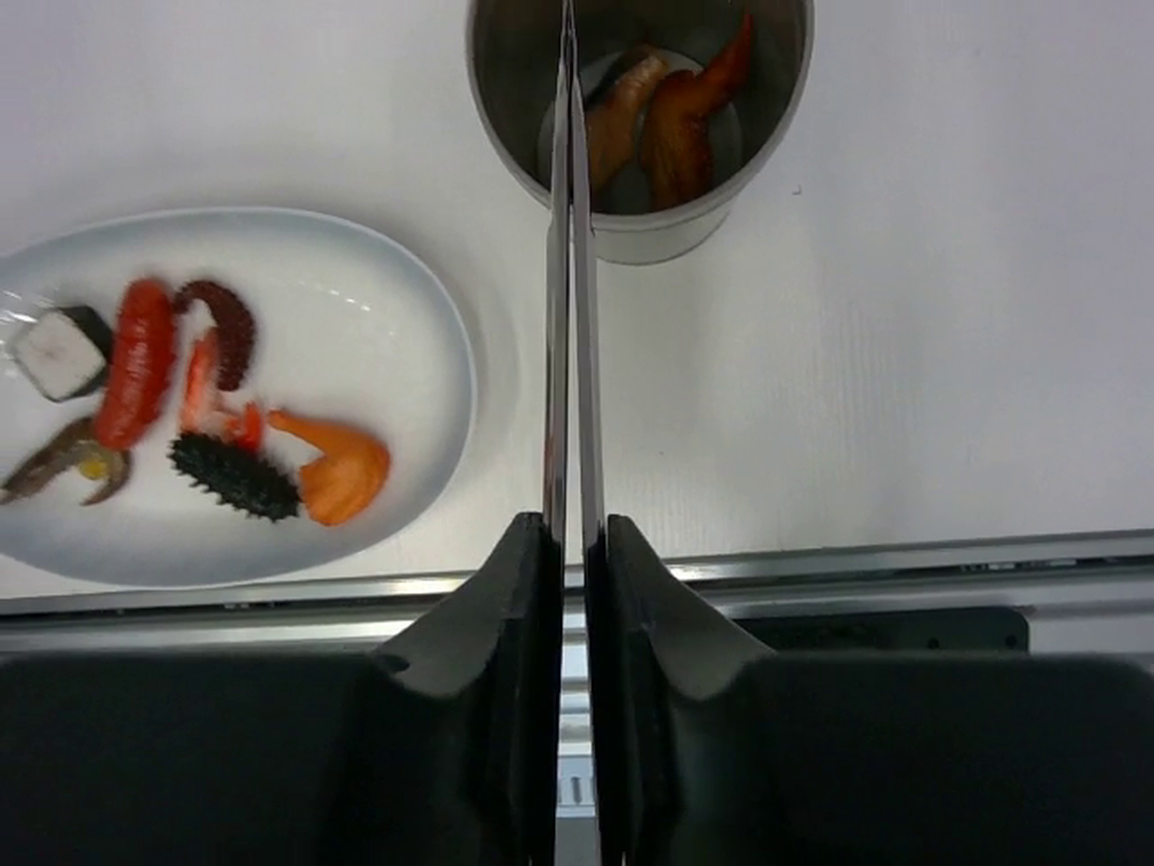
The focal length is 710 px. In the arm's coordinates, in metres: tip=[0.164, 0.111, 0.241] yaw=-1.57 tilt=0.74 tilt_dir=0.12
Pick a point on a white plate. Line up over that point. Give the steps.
White plate: pixel (363, 341)
Where the gripper would land: (630, 419)
Gap right in the image ≈ -0.142 m
Gap up in the image ≈ 0.043 m
Image right, in the arm's axes = (cos(yaw), sin(yaw)) = (cos(-1.57), sin(-1.57)) = (0.001, -1.000)
Image up, in the arm's axes = (-sin(yaw), cos(yaw)) = (1.000, 0.001)
Move = gap right · image right + gap up · image up = -0.142 · (0.001, -1.000) + 0.043 · (1.000, 0.001) = (0.043, 0.142) m
Goal = tip + move = (0.164, 0.111) + (0.043, 0.142) = (0.207, 0.253) m
Distance to move = √(0.043² + 0.142²) = 0.148 m
Lined up before the move (within 0.02 m)? 0.148 ≥ 0.02, so no
